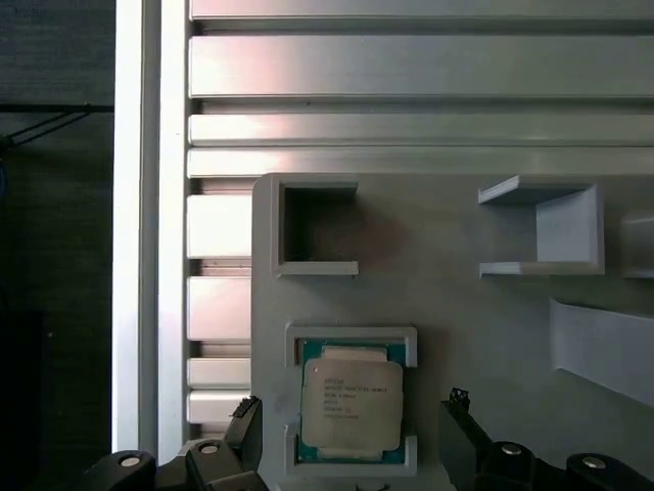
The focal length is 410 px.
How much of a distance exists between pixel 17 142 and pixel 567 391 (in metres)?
1.178

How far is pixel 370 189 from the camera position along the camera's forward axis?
0.193 meters

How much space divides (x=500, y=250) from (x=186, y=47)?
18.3cm

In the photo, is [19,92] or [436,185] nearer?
[436,185]

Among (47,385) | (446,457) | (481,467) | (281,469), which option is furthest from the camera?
(47,385)

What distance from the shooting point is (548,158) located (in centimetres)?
19.9

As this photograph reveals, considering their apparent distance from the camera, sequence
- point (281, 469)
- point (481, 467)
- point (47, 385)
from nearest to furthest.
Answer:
point (481, 467) → point (281, 469) → point (47, 385)

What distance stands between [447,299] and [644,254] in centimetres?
9.0

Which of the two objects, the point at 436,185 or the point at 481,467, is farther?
the point at 436,185

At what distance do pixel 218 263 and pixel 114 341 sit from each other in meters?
0.063

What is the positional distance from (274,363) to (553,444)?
137 millimetres

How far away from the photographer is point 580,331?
17.1cm

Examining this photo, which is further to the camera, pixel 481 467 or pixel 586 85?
pixel 586 85

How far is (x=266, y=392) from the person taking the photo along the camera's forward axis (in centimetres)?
18.9

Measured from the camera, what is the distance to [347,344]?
0.179 meters

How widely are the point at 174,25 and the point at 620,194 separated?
234 millimetres

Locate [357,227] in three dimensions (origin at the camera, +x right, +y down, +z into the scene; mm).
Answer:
(15, -11, 192)

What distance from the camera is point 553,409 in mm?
189

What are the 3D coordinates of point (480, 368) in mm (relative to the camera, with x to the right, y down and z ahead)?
(73, 55, 190)

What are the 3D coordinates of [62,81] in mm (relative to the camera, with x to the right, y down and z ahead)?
(-699, -451, 1064)

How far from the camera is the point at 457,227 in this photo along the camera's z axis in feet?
0.628

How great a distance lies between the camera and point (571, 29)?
20.1 centimetres

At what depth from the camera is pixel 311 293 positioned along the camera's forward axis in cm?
19.0
